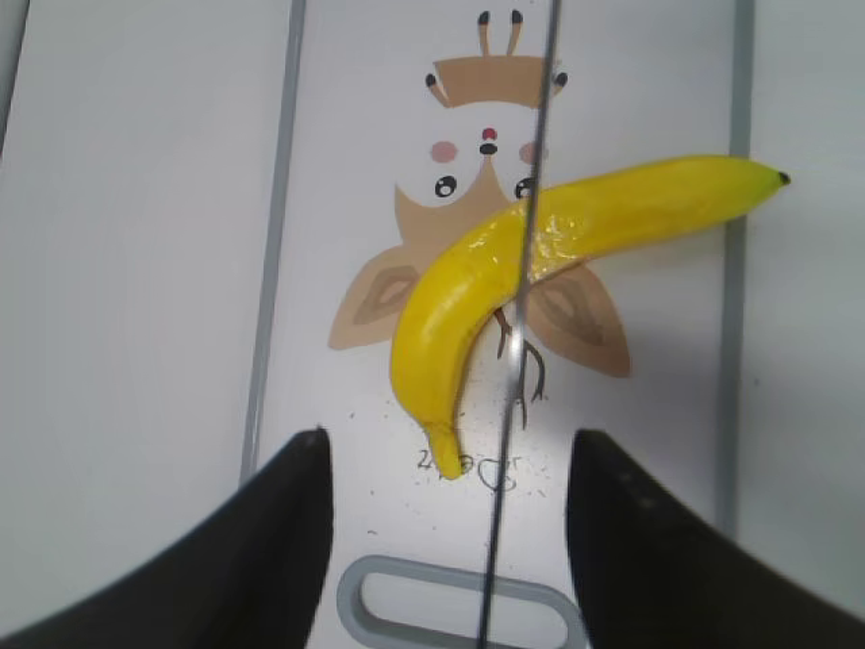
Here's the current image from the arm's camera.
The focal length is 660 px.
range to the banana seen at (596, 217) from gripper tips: 17.4 centimetres
